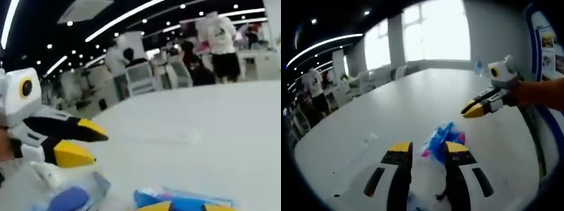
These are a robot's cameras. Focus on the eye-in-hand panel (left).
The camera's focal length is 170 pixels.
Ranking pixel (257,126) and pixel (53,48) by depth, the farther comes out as pixel (53,48).
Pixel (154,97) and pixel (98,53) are 496 cm apart.
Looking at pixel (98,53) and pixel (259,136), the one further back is pixel (98,53).
